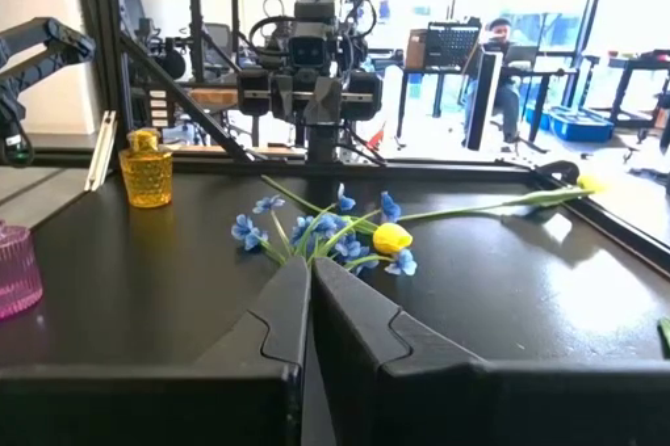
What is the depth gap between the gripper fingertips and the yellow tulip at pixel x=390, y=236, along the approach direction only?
32.5 cm
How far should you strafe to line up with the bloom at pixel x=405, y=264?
12.5 cm right
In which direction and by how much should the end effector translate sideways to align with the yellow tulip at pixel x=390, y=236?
11.2 cm right
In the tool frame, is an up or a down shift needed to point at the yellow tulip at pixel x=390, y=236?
down
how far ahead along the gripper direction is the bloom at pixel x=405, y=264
30.4 cm
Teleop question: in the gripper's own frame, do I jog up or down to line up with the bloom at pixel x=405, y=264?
down
